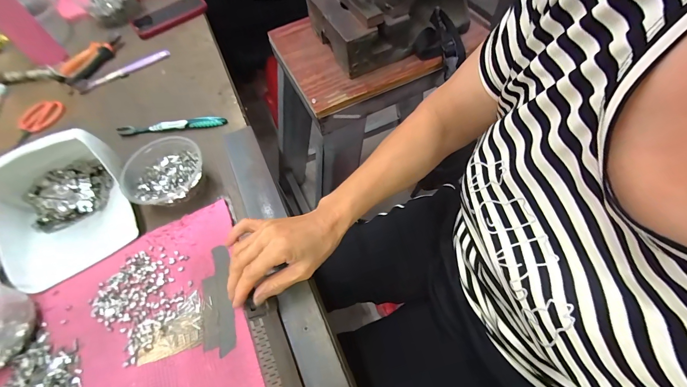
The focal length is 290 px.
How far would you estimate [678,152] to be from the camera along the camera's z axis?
14.7 centimetres

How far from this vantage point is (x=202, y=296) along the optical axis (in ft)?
1.116

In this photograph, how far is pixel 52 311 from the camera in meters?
0.349

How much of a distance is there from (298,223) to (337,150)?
1.122 feet

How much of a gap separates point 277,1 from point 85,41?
0.649 meters

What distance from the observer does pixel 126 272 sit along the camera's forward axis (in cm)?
36.1

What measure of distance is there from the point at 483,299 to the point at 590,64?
26.8cm

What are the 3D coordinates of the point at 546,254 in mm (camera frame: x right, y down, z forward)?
(159, 48, 230)

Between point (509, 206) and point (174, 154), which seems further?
point (174, 154)

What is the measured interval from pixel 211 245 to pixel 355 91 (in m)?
0.368

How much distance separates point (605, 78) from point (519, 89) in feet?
0.244

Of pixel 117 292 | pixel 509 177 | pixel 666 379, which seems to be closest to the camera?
pixel 666 379

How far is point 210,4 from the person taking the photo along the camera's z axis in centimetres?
102.0

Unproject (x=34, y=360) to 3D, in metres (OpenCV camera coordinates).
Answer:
(-0.333, 0.179, 0.316)

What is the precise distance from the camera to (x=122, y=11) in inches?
26.89

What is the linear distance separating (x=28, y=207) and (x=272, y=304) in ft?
1.323

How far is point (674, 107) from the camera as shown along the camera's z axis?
0.486ft

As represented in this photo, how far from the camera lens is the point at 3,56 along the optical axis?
661mm

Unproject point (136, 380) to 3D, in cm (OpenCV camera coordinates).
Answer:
(-21.5, 19.4, 30.4)

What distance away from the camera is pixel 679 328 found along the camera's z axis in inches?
6.30

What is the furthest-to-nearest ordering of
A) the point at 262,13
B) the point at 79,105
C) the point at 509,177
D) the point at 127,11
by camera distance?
the point at 262,13 > the point at 127,11 > the point at 79,105 > the point at 509,177

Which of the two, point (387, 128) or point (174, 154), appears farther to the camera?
point (387, 128)
